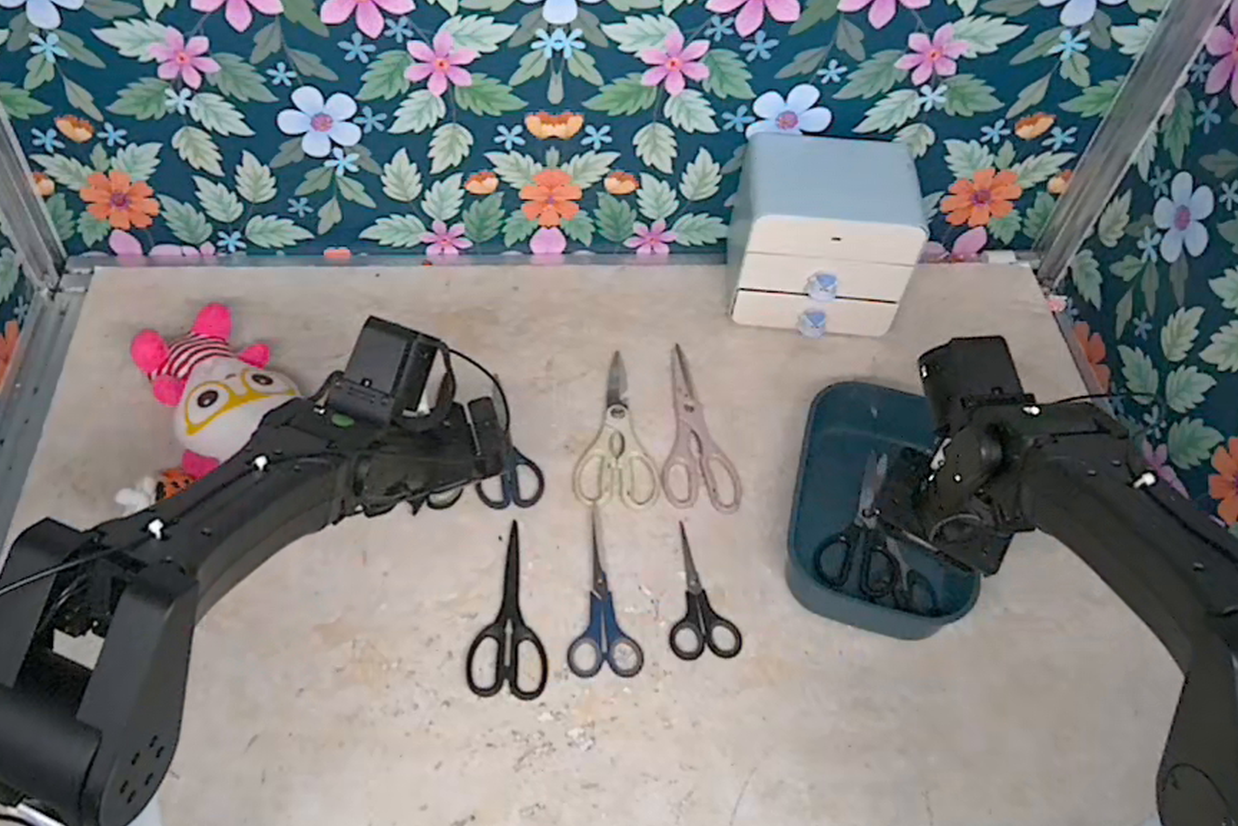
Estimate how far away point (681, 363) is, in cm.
113.1
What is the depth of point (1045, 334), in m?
1.18
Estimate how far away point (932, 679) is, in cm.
91.5
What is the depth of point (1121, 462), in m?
0.61
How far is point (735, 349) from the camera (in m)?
1.16
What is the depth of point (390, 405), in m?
0.74
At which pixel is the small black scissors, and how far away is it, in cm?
(699, 628), 93.7 cm
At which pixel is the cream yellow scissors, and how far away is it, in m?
(616, 462), 1.046 m
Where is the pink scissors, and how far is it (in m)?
(697, 468), 1.052 m
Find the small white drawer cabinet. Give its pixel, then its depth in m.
(823, 231), 1.060 m
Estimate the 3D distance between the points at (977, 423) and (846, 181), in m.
0.46
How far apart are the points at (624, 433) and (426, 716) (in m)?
0.34
